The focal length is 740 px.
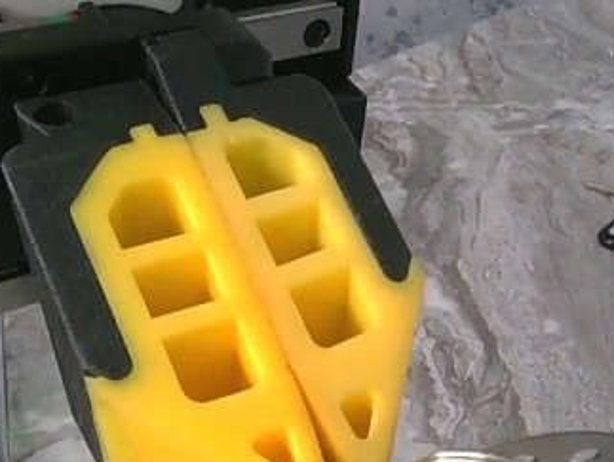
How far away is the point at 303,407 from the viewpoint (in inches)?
3.81

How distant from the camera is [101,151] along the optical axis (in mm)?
111

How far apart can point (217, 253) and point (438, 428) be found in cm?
35.9

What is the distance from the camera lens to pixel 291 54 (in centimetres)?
15.3

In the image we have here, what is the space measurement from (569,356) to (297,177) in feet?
1.24

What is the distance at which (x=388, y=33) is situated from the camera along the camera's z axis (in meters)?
0.79

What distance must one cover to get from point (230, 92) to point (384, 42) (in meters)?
0.70

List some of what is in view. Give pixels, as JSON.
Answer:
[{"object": "keyring", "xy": [481, 461]}]

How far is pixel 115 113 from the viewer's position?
11.7cm

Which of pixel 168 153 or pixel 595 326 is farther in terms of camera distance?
pixel 595 326

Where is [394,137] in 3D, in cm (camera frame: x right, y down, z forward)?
(7.5, -7.8, 64.2)

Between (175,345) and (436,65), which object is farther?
(436,65)

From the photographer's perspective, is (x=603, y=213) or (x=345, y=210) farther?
(x=603, y=213)

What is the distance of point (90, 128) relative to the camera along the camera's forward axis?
0.11 meters

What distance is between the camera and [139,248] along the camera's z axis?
0.10 meters

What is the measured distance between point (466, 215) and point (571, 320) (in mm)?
123

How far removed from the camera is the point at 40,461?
1.608 ft

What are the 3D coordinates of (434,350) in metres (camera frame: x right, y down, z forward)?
(0.083, 0.078, 0.475)
